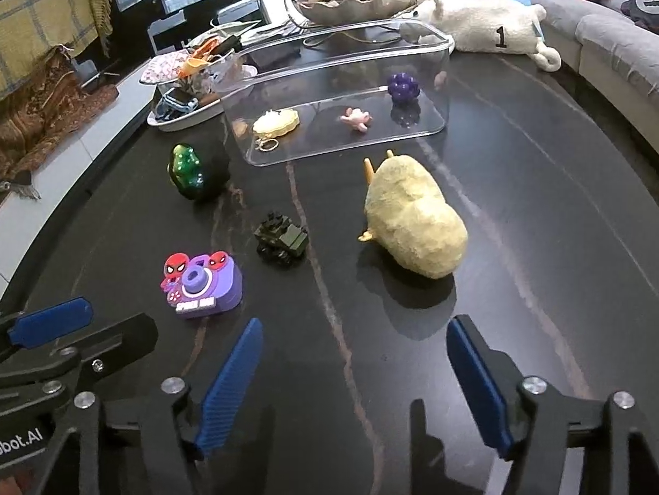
[INFO] the purple toy @ x=207, y=287 depth value: 0.204 m
[INFO] width (the small dark toy car): 0.036 m
[INFO] 3D dist the small dark toy car @ x=282, y=239 to the purple toy @ x=207, y=287: 0.061 m
